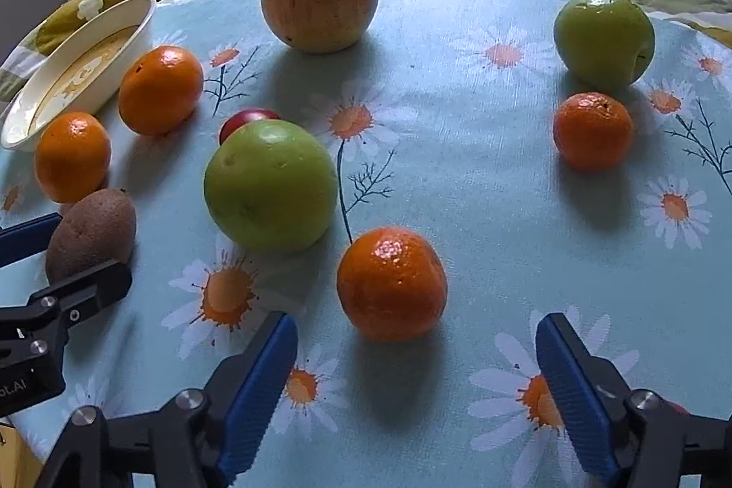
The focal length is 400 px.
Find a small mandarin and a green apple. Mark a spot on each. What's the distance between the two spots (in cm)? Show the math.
Small mandarin: pixel (392, 283), depth ≈ 11.6 cm
Green apple: pixel (271, 186), depth ≈ 12.8 cm
Gap across the image ≈ 5.1 cm
Depth gap = 12.8 - 11.6 = 1.2 cm
Distance = √(gap across the image² + depth gap²) = √(5.1² + 1.2²) = 5.2 cm
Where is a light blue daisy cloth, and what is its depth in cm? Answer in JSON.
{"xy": [477, 423], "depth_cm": 12.0}
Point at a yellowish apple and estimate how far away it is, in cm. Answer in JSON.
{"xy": [321, 2], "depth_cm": 18.5}
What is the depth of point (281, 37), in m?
0.211
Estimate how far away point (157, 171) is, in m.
0.195
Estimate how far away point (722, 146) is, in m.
0.168
